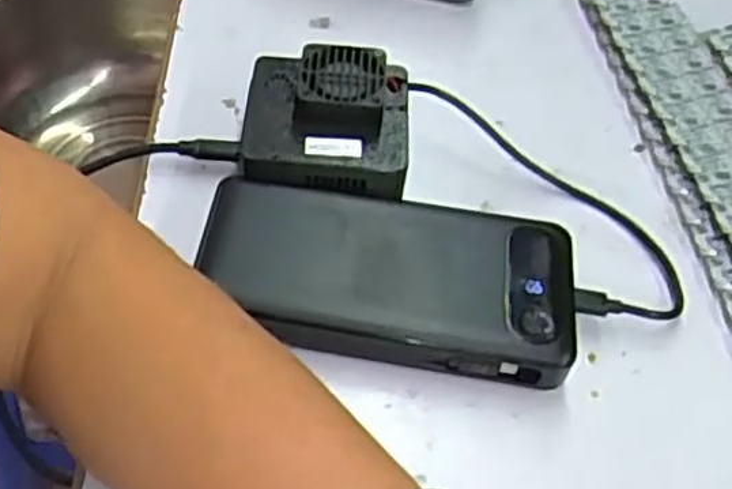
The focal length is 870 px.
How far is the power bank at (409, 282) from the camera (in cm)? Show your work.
Opposite edges: (199, 248), (574, 310)
Real size ≈ 16.3 cm
Size in pixels = √((574 - 199)² + (310 - 248)²) = 380 px
Depth = focal length × real size / size in pixels = 870 × 16.3 / 380 = 37.3 cm
